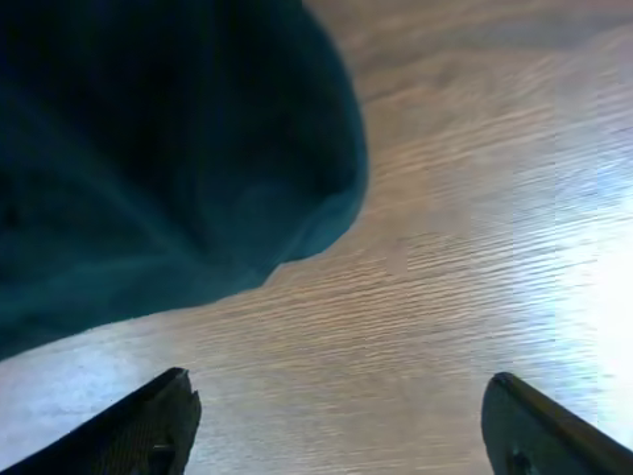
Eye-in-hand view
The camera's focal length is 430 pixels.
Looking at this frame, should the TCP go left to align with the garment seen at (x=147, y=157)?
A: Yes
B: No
A
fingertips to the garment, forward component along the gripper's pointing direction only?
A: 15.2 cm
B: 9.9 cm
B
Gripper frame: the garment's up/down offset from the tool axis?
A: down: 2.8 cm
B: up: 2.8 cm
B
